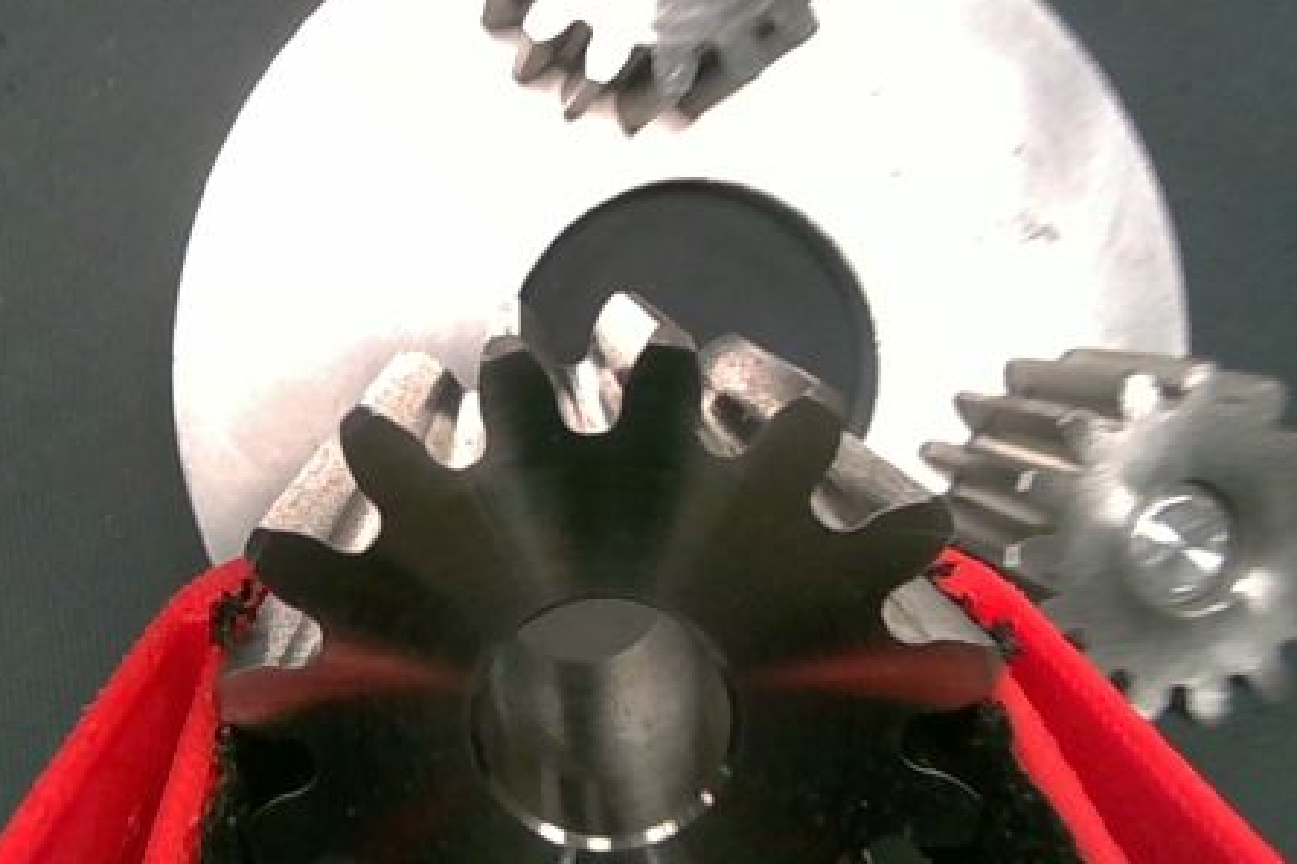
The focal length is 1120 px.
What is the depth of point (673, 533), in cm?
6.9
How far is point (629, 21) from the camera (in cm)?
12.6
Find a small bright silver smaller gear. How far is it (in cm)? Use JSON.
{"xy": [1141, 487], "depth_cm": 12.7}
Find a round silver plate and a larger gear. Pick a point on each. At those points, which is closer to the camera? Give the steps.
Round silver plate: pixel (391, 187), depth ≈ 14.5 cm
Larger gear: pixel (687, 699), depth ≈ 7.7 cm
Compare the depths: 7.7 < 14.5
Answer: larger gear
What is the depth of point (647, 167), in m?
0.147
